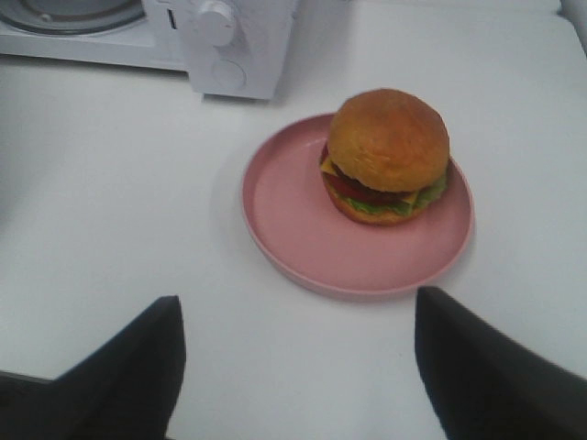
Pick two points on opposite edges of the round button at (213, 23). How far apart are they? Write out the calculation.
Physical span ≈ 3.6 cm
Opposite edges: (197, 23), (236, 23)
Span in the image = 236 − 197 = 39 px
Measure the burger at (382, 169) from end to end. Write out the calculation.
Physical span ≈ 11.7 cm
Opposite edges: (378, 224), (390, 88)
Span in the image = √((390 − 378)² + (224 − 88)²) = 137 px
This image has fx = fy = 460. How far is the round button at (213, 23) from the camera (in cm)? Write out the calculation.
Distance from the camera = focal length × physical span ÷ span in the image = 460 × 3.6 ÷ 39 = 42.5 cm
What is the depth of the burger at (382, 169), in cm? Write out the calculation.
Distance from the camera = focal length × physical span ÷ span in the image = 460 × 11.7 ÷ 137 = 39.3 cm
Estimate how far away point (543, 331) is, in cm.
37.0
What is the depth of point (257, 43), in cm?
45.3
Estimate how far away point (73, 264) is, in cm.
40.6
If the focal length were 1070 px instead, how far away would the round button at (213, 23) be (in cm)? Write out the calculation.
Distance from the camera = focal length × physical span ÷ span in the image = 1070 × 3.6 ÷ 39 = 98.8 cm
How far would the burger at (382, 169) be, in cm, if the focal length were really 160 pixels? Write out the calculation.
Distance from the camera = focal length × physical span ÷ span in the image = 160 × 11.7 ÷ 137 = 13.7 cm
